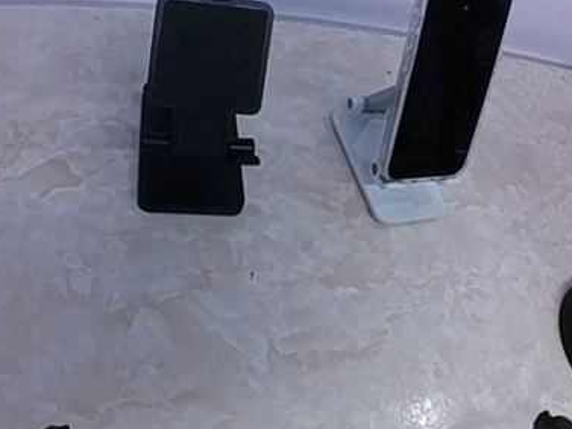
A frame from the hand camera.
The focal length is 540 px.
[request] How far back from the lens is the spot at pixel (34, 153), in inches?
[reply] 13.2
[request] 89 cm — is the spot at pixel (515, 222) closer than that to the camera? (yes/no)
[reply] Yes
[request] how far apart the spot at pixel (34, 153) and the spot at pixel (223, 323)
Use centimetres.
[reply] 17.1
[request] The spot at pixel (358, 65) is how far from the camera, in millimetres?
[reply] 485
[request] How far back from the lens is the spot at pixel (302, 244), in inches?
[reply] 14.0
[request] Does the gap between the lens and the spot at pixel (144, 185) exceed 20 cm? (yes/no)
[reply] Yes
